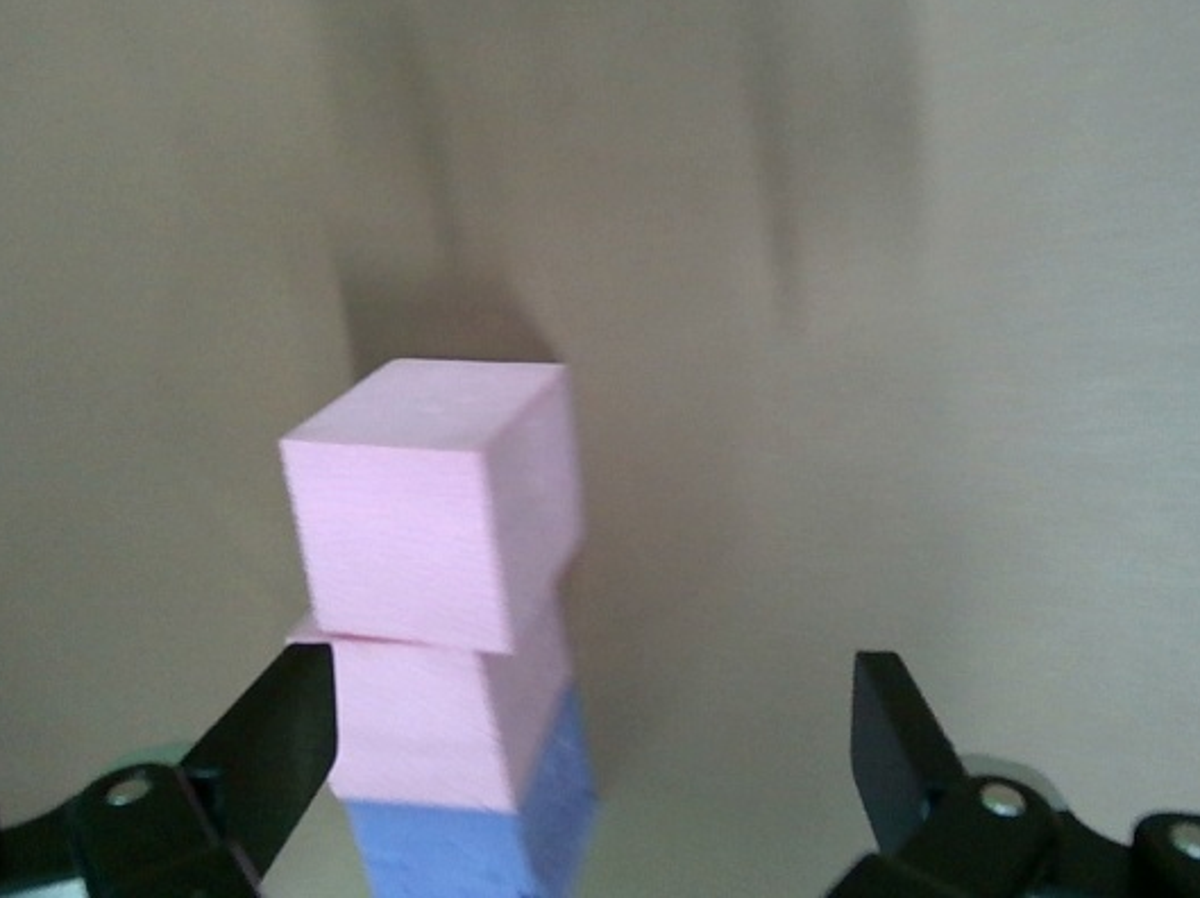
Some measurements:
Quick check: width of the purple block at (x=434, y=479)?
About 3.3 inches.
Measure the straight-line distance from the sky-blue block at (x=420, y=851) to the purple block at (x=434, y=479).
About 5.4 inches.
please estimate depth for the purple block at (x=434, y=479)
About 8.6 inches.
